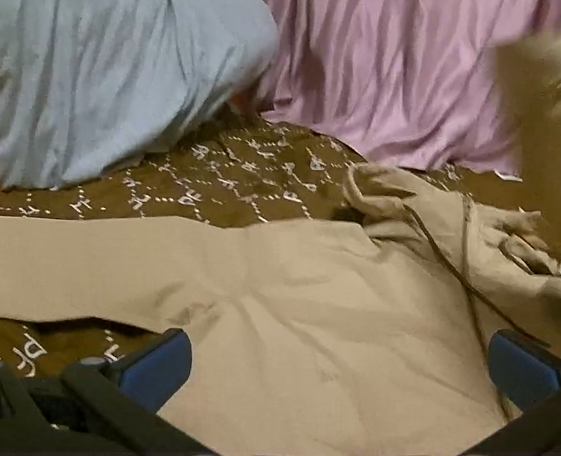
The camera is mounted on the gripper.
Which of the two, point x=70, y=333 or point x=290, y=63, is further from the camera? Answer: The more distant is point x=290, y=63.
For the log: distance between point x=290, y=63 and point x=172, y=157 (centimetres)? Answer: About 64.1 centimeters apart.
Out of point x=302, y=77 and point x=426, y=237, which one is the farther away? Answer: It's point x=302, y=77.
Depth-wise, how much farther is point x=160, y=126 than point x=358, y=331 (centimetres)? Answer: Depth difference is 26.4 centimeters.
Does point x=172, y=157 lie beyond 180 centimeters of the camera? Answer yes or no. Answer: No
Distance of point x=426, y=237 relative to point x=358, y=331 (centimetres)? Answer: Roughly 18.2 centimeters in a straight line.
